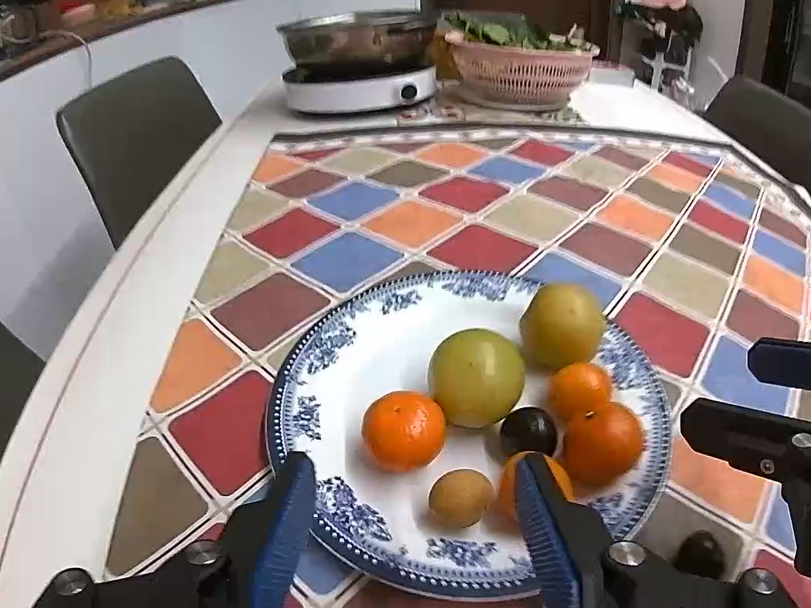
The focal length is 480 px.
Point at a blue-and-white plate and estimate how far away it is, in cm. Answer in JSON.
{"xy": [374, 342], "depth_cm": 29.0}
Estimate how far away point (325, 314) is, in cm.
29.8
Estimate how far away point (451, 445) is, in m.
0.239
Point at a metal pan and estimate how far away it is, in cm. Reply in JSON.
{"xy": [379, 39], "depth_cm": 56.2}
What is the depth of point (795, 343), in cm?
13.7
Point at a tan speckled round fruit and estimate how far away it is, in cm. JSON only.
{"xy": [460, 495], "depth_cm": 19.4}
